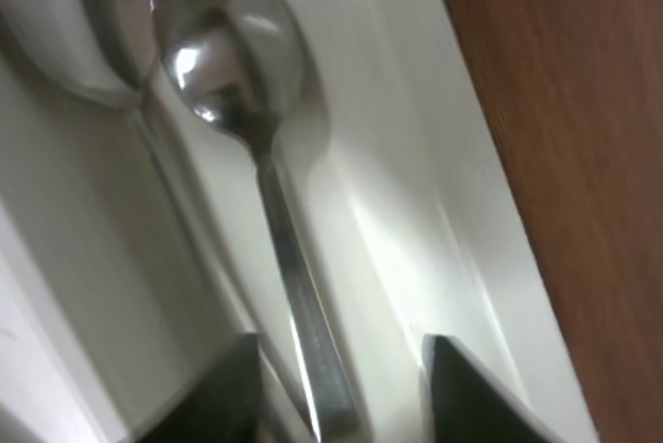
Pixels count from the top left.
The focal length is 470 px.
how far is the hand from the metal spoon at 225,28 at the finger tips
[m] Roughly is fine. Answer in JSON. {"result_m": 0.11}
